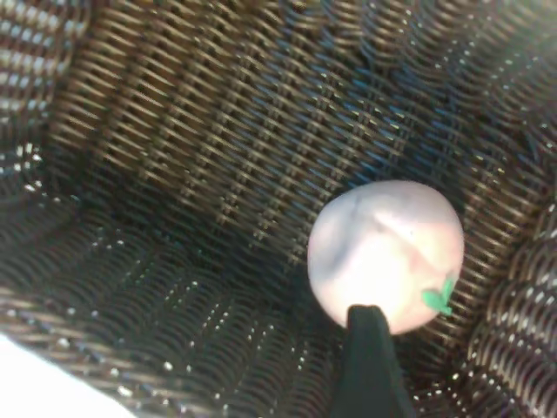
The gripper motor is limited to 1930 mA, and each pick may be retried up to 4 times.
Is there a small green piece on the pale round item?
Yes, there is a small green piece on it.
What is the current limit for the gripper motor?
1930 mA
Depth reading at the surface at (x=218, y=130) in mm?
258 mm
Between the surface at (x=304, y=198) and the surface at (x=218, y=130), how far is it in mm?
63 mm
If I drew a straight line from the surface at (x=307, y=147) to the basket seen at (x=175, y=131), how long would it be in mm?
78 mm
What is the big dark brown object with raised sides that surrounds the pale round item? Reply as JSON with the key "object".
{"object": "basket"}
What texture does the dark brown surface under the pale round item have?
Woven, like wicker
From the camera, how far is the basket seen at (x=175, y=131) in mm?
262 mm
